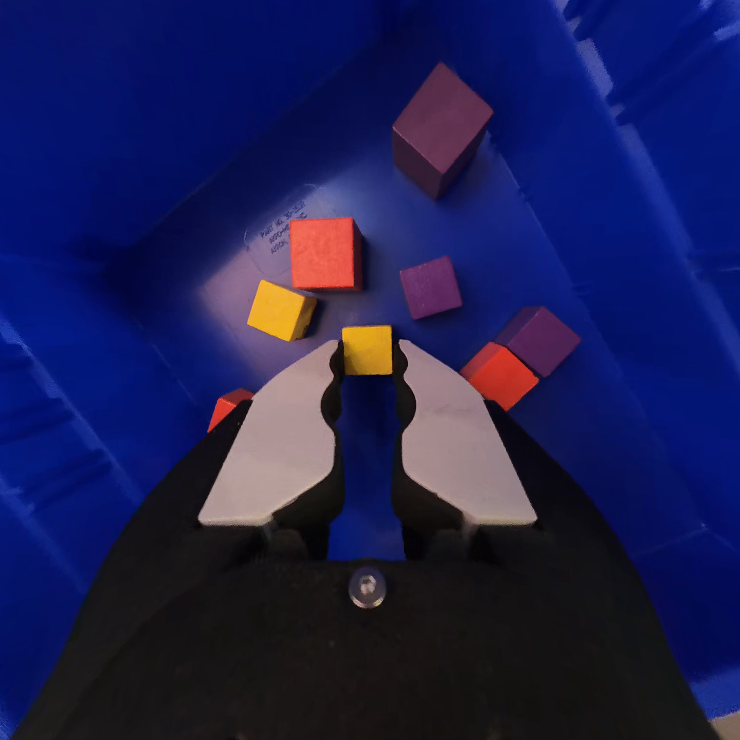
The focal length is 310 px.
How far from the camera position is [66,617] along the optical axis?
89mm

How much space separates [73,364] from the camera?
4.84 inches

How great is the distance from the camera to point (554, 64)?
3.43 inches

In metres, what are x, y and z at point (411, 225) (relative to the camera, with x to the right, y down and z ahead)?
(0.018, -0.064, 0.137)

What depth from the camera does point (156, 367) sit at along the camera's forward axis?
15.4cm

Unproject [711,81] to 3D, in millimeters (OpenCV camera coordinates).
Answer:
(68, -57, 62)

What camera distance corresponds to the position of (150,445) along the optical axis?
0.435 feet

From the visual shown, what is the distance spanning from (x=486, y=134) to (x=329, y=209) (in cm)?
7.2

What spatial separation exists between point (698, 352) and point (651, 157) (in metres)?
0.061

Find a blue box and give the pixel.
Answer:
(120, 160)

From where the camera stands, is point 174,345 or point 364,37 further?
point 174,345

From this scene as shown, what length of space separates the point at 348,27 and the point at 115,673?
18.4 centimetres

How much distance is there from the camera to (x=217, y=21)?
9.2 cm

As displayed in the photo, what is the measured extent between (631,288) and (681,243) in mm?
24

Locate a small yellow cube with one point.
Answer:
(367, 360)

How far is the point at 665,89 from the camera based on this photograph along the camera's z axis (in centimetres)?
6.9

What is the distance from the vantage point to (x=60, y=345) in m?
0.122

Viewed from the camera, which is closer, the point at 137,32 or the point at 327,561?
the point at 327,561

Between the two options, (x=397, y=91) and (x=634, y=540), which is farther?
(x=634, y=540)
